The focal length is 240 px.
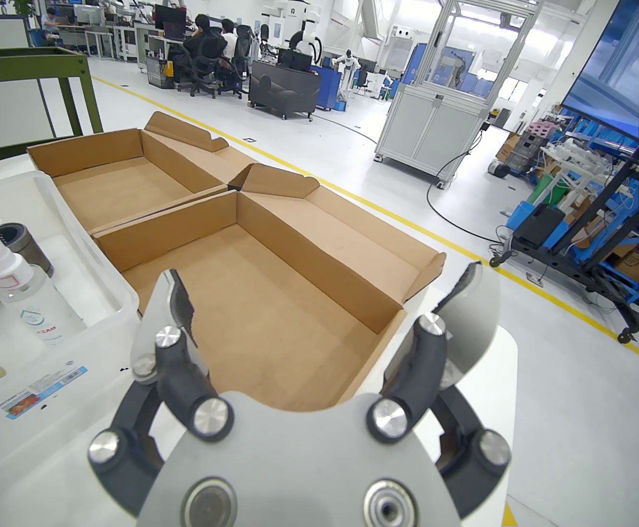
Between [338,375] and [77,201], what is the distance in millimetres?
532

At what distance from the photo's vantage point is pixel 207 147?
26.91 inches

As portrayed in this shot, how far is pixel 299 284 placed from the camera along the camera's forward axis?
378 millimetres

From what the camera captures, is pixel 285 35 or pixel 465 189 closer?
pixel 465 189

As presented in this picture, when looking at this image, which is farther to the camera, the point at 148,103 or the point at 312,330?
the point at 148,103

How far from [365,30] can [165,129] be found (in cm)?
742.4

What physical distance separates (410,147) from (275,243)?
2.92 m

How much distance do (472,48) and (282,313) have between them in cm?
379.5

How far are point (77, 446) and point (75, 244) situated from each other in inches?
10.98

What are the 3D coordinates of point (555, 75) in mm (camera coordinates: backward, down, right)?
(-4013, -3483, 4758)

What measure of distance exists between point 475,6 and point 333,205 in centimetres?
328.6

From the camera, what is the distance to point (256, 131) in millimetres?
2839

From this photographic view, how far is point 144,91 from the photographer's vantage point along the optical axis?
328.1cm

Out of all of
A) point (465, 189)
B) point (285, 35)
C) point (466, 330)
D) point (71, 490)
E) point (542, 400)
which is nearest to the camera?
point (466, 330)

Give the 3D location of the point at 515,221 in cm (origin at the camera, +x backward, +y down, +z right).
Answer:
(-193.4, -28.4, 174.8)

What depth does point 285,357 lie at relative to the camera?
0.943 ft

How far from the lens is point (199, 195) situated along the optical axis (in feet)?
1.26

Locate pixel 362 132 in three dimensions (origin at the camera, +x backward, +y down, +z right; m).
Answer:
(-4.039, -2.089, 0.872)

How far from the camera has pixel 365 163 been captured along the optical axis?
2804mm

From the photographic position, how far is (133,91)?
10.537ft

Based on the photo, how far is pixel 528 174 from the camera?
3.73 m

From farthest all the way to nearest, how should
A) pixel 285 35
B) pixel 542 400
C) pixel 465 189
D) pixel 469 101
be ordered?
pixel 285 35 > pixel 465 189 > pixel 469 101 > pixel 542 400

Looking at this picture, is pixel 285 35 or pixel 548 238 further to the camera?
pixel 285 35
